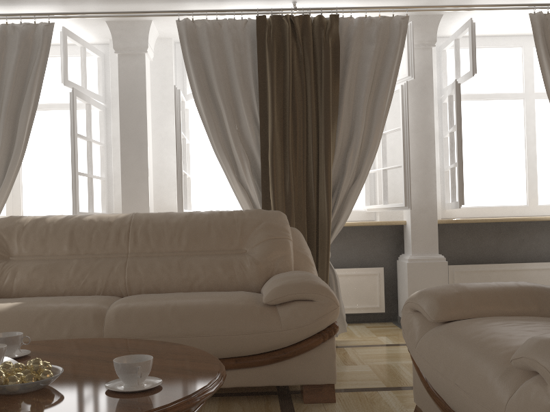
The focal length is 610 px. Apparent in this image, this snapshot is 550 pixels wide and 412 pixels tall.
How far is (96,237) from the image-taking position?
329 cm

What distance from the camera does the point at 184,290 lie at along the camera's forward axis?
3.21 meters

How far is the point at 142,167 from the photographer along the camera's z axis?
4414 mm

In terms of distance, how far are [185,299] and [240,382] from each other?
0.45 meters

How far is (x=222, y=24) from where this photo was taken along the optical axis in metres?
4.11

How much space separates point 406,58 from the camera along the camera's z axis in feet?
14.3

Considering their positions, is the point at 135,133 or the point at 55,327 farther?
the point at 135,133

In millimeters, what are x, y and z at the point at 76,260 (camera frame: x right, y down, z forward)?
(-1064, 293, 3222)

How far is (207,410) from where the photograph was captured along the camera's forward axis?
2.65 meters

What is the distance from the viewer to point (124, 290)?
10.4 ft

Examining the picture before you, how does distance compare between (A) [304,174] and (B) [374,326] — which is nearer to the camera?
(A) [304,174]

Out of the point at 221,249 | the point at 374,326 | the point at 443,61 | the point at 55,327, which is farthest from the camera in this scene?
the point at 443,61

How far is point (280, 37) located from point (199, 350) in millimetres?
2605

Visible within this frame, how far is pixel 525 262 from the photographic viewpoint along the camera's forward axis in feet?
16.1

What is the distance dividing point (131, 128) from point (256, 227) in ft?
5.21

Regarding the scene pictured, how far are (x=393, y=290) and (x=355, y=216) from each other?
2.16 ft

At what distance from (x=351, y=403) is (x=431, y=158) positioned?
2.34 m

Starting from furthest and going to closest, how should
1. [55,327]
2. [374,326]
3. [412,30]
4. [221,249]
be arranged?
1. [374,326]
2. [412,30]
3. [221,249]
4. [55,327]

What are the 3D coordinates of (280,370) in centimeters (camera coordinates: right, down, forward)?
(2, 74, 272)

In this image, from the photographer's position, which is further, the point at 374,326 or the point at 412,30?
the point at 374,326

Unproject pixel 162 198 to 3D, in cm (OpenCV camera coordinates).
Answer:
(-89, -6, 478)

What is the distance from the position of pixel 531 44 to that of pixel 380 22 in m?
1.68

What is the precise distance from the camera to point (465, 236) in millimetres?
4883
